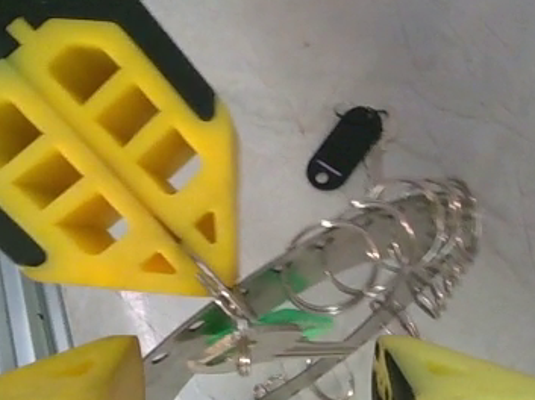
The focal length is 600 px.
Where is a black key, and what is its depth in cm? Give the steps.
Position in the image: (346, 149)
Endpoints: (319, 189), (370, 108)
Span in the image = sqrt((370 - 319)**2 + (189 - 108)**2) = 96 px
True span ~ 4.8 cm
Distance from the camera = focal length * true span / span in the image = 600 * 4.8 / 96 = 30.0 cm
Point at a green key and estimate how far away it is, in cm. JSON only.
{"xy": [278, 318], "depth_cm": 13.5}
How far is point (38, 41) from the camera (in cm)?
10.8
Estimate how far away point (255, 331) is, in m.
0.127
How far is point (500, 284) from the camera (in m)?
0.250
